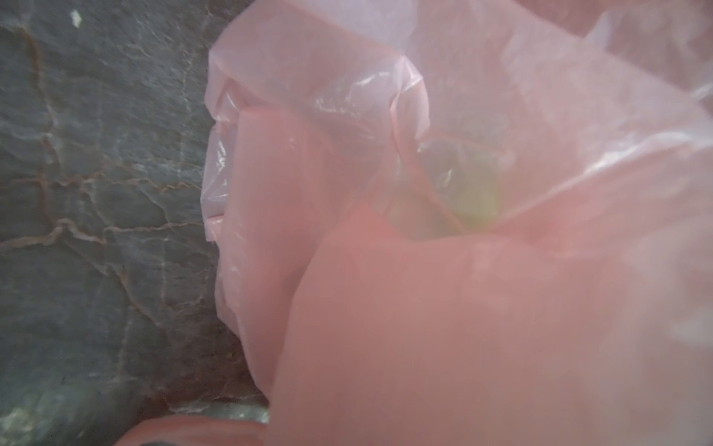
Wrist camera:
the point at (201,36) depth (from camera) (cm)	11.2
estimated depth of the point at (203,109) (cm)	11.0
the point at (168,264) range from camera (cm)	10.0
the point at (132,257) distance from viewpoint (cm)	9.5
